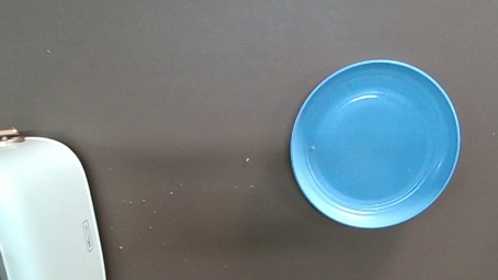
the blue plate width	19.5 centimeters
